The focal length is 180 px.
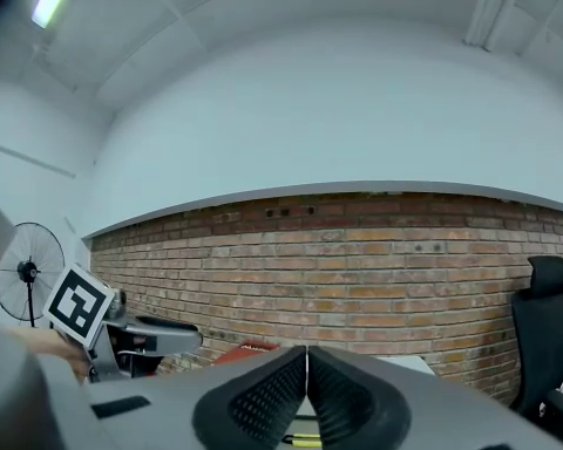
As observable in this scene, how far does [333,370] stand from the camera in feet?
0.213

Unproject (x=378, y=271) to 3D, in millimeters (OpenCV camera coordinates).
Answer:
(363, 169, 587)

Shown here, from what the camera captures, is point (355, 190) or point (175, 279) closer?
point (355, 190)

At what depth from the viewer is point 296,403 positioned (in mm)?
74

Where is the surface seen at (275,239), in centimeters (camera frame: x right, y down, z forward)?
(-2.9, 6.2, 76.2)

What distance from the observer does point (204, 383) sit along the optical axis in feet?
0.168

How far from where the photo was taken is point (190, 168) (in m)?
0.855

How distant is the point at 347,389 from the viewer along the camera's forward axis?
53 millimetres

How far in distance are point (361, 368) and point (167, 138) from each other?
1.356 meters

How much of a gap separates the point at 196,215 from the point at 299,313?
74.1 cm

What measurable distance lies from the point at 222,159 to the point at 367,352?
3.322 ft

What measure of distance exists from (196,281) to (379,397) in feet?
3.217

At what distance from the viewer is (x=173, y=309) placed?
891 mm

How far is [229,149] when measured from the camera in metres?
0.788

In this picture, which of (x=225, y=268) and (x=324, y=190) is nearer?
(x=324, y=190)

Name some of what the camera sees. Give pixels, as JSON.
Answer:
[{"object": "knife", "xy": [302, 440]}]

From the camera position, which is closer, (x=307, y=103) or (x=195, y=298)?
(x=307, y=103)

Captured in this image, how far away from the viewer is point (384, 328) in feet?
1.716
